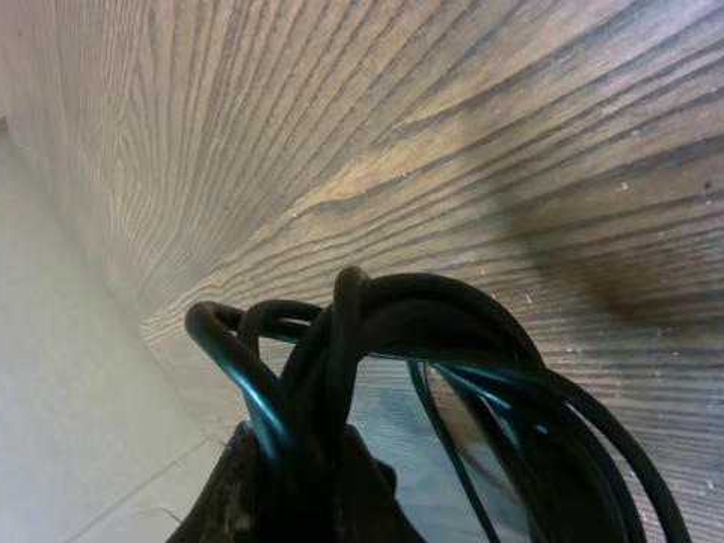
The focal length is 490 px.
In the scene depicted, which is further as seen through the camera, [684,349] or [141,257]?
[141,257]

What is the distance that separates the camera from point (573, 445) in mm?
116

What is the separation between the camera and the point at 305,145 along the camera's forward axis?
0.198m

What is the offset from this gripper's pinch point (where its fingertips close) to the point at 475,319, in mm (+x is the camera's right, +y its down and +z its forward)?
(36, -23, 24)

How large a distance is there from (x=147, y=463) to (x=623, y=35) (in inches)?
33.85

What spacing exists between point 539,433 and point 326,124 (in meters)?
0.126

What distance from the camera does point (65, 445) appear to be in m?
0.719

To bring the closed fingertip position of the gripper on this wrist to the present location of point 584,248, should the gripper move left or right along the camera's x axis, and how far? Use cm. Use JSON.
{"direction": "right", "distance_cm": 6.8}

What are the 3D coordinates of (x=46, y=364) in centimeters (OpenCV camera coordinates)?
(-50.1, 14.7, 72.9)

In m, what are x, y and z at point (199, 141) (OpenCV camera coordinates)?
(-0.090, -0.072, 0.264)

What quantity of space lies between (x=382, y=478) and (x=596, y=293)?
0.096m

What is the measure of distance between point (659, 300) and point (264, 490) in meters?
0.110

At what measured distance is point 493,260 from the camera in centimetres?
16.0

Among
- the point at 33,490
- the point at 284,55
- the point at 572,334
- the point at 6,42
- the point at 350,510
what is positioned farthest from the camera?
the point at 33,490

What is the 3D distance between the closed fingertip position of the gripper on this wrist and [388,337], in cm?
2.7

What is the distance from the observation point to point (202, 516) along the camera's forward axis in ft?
0.192

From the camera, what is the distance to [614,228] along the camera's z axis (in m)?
0.128

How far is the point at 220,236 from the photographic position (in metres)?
0.310

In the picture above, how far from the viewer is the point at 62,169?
0.572 metres

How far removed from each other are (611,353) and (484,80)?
0.280 feet

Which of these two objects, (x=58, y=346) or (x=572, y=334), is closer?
(x=572, y=334)

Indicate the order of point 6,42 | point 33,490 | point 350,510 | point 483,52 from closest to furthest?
point 350,510 → point 483,52 → point 6,42 → point 33,490

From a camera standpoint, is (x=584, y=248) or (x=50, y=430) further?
(x=50, y=430)

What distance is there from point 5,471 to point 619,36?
0.883m

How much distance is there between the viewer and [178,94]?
25.3cm

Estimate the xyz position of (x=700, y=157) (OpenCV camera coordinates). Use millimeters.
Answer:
(70, -24, 107)

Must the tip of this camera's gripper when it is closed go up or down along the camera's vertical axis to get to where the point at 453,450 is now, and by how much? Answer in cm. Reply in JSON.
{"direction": "down", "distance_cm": 5.0}
